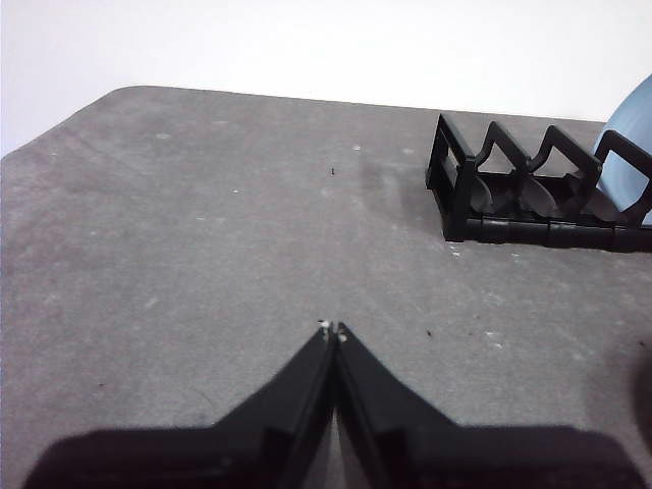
deeper object, the spot at pixel x=218, y=451 vs the spot at pixel x=172, y=348:
The spot at pixel x=172, y=348
the spot at pixel x=340, y=163 observed depth:
0.531 meters
the spot at pixel x=158, y=361 observed depth:
0.268 meters
3D dist the spot at pixel x=409, y=96 to the spot at pixel x=172, y=348:
0.594 meters
depth at the spot at pixel x=94, y=208:
0.403 meters
the spot at pixel x=391, y=213 camera range:
0.440 meters
the spot at pixel x=409, y=96 camera range:
0.741 meters
